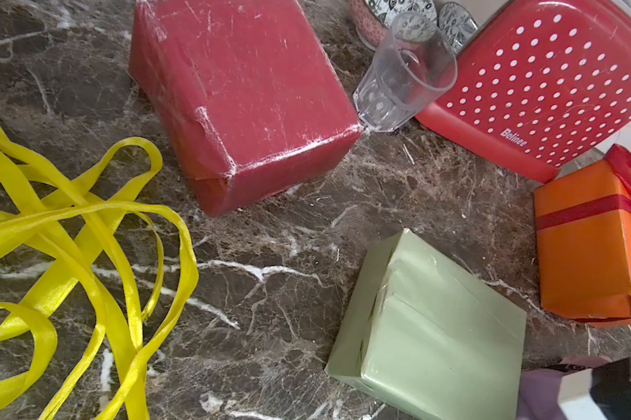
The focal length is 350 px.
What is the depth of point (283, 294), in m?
0.310
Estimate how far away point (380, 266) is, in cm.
30.4
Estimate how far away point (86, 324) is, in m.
0.240
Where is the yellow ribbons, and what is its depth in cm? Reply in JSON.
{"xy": [8, 250], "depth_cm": 21.9}
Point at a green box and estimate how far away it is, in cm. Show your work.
Position in the image: (433, 331)
Endpoints: (403, 411), (471, 274)
Size in pixels = √((471 − 403)² + (411 − 274)²) = 153 px
Actual size ≈ 13.6 cm
Depth = focal length × actual size ÷ size in pixels = 350 × 13.6 ÷ 153 = 31.1 cm
